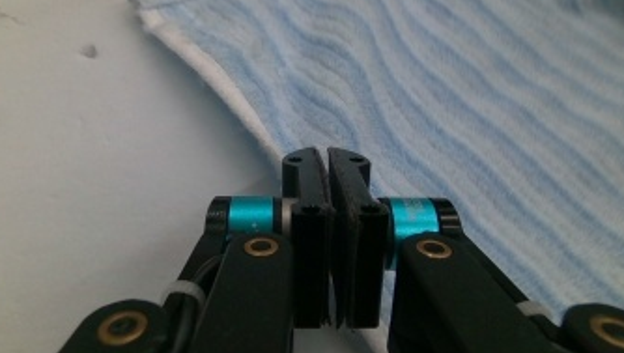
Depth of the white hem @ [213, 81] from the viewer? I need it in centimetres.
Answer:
~13.4 centimetres
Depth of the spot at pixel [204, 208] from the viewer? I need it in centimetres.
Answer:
~11.4 centimetres
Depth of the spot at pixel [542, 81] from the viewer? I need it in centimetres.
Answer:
~18.1 centimetres
